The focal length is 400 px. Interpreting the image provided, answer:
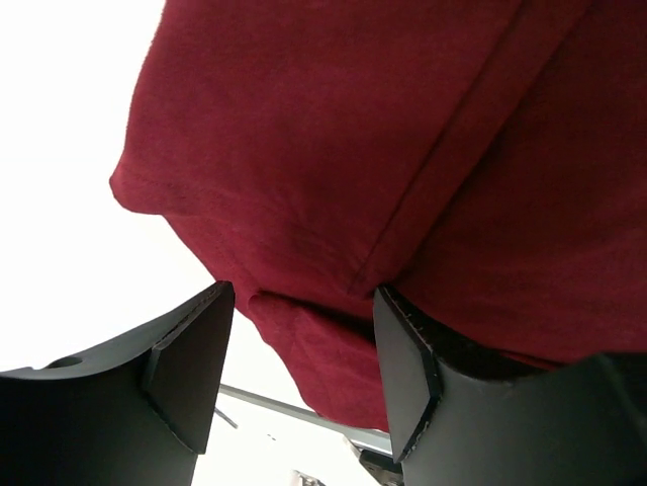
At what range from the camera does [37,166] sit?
21.0 cm

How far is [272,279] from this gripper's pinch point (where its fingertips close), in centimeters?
2.9

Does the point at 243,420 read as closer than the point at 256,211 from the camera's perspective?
No

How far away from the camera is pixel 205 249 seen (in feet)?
0.606

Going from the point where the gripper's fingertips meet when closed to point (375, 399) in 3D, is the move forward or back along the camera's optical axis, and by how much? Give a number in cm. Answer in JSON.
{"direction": "forward", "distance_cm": 7.2}

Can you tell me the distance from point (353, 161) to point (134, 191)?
0.286ft

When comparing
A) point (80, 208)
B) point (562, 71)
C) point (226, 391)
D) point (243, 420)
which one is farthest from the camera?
point (243, 420)

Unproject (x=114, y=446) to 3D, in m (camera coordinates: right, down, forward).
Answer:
(-0.034, 0.033, 0.066)

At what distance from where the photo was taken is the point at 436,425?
70mm

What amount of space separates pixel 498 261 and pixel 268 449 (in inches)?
21.23

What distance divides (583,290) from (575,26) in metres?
0.071

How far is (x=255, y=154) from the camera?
116mm

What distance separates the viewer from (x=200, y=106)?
0.362ft

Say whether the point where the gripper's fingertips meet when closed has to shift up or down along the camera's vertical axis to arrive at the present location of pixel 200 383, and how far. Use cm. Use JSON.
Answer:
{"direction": "down", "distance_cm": 2.1}

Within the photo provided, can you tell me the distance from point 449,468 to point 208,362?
73 mm

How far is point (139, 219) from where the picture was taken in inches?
8.00

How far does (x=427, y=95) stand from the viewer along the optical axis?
8.4 centimetres

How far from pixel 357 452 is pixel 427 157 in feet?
1.112

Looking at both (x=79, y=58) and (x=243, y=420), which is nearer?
(x=79, y=58)

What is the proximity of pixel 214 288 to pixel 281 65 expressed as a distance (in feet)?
0.248

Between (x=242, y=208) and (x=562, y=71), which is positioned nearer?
(x=562, y=71)

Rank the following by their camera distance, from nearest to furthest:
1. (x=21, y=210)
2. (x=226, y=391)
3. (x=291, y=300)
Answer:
(x=291, y=300) → (x=21, y=210) → (x=226, y=391)

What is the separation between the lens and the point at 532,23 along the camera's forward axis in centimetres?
6.7

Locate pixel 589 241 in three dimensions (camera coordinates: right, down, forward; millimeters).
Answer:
(67, -1, 96)

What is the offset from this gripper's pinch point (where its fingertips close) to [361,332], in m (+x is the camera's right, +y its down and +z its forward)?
(0.025, 0.021, 0.024)

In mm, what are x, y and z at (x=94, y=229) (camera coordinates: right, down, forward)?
(-135, -11, 241)

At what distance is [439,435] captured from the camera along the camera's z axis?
2.71 inches
